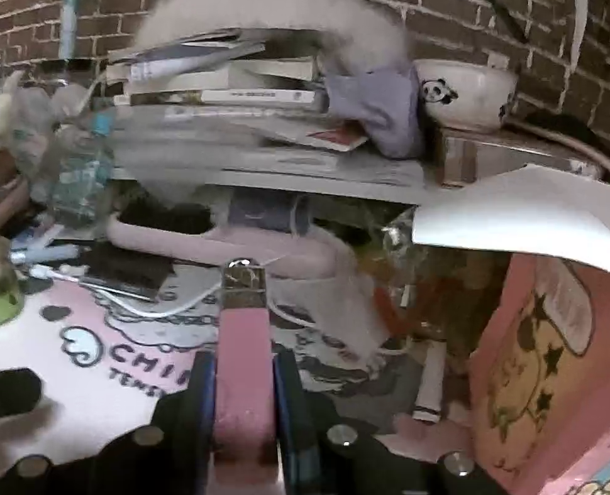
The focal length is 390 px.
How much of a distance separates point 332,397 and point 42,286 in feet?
0.721

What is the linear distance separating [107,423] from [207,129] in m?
0.281

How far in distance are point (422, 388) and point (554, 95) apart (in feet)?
2.003

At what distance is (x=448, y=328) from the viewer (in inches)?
10.95

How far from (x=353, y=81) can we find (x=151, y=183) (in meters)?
0.222

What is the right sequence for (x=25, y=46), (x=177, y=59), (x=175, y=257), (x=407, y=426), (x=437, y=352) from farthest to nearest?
(x=25, y=46) > (x=177, y=59) > (x=175, y=257) > (x=437, y=352) > (x=407, y=426)

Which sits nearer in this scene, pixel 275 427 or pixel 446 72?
pixel 275 427

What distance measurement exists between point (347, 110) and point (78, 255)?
27.5 cm

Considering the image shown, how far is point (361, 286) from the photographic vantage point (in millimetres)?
311

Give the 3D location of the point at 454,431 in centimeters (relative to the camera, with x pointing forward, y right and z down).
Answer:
(19.3, 9.0, 10.3)

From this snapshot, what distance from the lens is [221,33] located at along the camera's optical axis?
0.331 metres

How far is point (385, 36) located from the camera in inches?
16.47

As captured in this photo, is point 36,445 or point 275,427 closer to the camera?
point 275,427

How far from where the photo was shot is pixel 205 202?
1.076ft

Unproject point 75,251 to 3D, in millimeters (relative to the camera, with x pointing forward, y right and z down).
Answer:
(276, -187, 2)

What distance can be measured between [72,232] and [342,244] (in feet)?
0.825

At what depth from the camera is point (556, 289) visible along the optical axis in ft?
0.446

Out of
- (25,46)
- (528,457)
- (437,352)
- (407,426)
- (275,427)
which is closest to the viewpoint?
(275,427)

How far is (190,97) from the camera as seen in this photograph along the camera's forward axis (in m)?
0.378

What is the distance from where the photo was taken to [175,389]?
18.7cm

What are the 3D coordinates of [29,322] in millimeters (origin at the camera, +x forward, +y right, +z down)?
(200, -177, 49)

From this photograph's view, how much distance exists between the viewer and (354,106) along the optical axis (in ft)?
1.147

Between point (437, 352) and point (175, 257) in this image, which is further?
point (175, 257)
